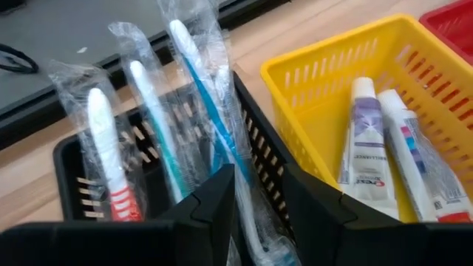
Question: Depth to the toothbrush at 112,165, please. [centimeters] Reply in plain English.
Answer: The distance between the lens and the toothbrush at 112,165 is 10.8 centimeters.

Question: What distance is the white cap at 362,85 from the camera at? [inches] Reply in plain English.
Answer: The range from the camera to the white cap at 362,85 is 7.0 inches.

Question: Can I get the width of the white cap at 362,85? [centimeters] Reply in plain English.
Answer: The estimated width of the white cap at 362,85 is 1.5 centimeters.

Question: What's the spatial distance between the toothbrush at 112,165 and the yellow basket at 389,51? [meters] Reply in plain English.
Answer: From the toothbrush at 112,165 to the yellow basket at 389,51 it is 0.195 meters.

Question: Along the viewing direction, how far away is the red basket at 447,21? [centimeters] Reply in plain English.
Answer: Seen from the camera, the red basket at 447,21 lies at a depth of 17.0 centimeters.

